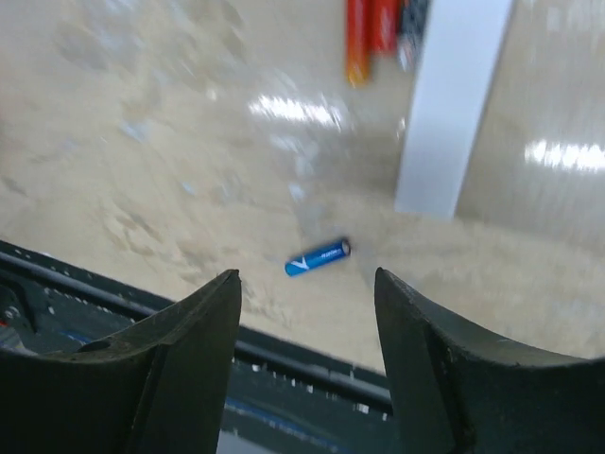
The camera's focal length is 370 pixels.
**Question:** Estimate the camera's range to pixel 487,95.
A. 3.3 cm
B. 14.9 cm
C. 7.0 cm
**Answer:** B. 14.9 cm

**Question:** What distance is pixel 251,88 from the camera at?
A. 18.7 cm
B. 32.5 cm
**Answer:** A. 18.7 cm

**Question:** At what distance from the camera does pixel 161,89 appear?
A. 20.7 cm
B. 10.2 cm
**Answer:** A. 20.7 cm

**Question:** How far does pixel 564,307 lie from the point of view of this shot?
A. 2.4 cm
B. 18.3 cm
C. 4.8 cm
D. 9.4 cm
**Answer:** B. 18.3 cm

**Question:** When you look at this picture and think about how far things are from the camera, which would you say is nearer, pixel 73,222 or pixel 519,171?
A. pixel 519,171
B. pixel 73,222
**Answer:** A. pixel 519,171

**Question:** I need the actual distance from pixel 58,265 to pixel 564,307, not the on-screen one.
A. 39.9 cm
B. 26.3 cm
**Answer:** A. 39.9 cm

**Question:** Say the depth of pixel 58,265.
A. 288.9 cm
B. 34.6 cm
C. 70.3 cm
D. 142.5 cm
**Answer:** B. 34.6 cm

